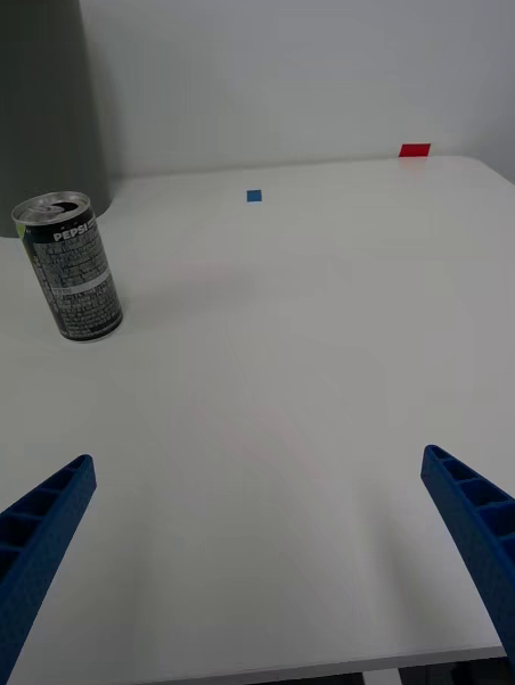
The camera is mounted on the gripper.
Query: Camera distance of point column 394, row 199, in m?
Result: 0.55
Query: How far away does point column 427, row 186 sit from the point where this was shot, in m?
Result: 0.58
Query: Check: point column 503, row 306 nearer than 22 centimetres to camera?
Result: no
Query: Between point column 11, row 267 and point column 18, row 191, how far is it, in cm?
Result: 9
